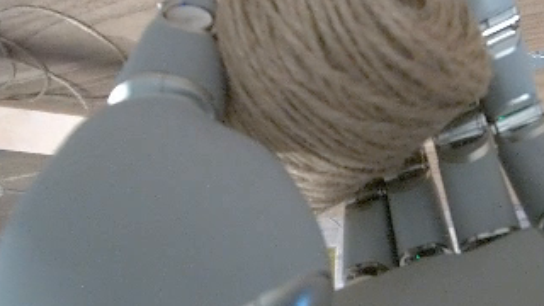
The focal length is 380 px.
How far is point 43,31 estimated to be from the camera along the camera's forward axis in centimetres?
32.8

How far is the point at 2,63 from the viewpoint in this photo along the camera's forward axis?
1.210 feet

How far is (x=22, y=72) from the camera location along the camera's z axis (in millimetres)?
375

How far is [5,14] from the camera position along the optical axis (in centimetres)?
31.9

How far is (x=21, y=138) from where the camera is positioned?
0.290 m

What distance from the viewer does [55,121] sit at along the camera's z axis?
285mm

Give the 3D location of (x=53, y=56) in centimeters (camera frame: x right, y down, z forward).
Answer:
(-16.8, -7.0, 35.0)

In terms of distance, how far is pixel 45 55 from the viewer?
0.350m

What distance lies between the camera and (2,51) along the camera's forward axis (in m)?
0.355

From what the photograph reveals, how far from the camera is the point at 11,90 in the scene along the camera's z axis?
0.403 meters
